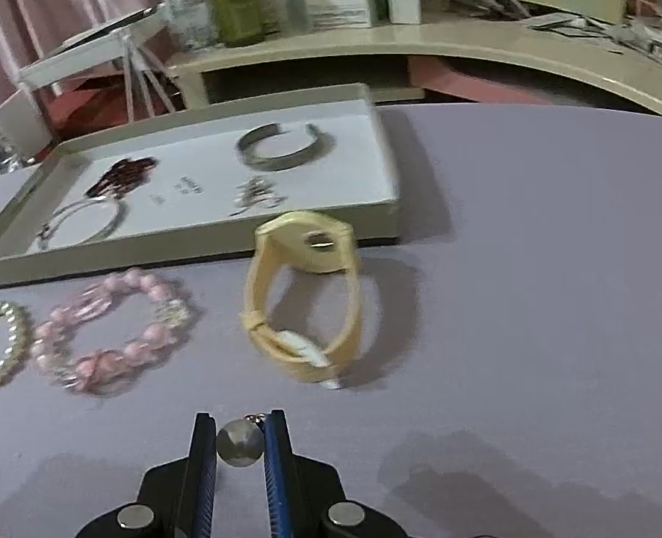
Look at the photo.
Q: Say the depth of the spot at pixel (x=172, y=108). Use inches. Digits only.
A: 25.1
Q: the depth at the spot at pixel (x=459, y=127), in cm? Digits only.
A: 35.5
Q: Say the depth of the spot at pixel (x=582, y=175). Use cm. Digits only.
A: 29.2
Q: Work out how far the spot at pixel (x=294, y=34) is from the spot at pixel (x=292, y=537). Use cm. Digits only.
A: 77.2
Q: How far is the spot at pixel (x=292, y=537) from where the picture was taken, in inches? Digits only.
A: 2.8
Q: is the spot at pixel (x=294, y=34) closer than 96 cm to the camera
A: Yes.
